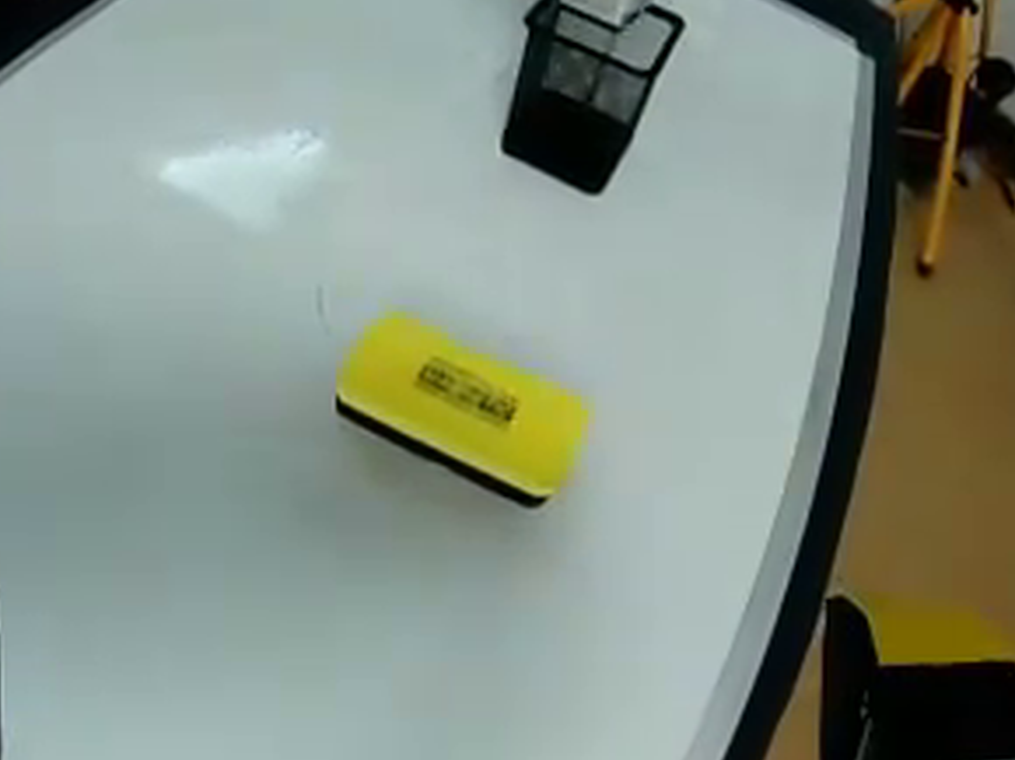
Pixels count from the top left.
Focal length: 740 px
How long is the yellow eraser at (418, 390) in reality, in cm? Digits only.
11.0
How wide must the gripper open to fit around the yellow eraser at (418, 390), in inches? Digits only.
2.0
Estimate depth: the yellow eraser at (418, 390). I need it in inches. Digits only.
12.7
